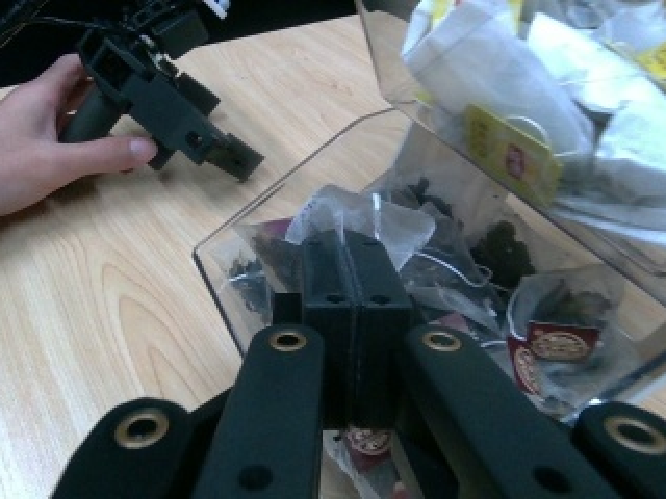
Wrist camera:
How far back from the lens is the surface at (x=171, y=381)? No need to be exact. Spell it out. Nine inches
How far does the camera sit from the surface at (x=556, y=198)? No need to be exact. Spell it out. Five inches
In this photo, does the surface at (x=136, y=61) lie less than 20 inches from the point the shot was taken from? Yes
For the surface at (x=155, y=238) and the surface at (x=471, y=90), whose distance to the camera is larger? The surface at (x=155, y=238)
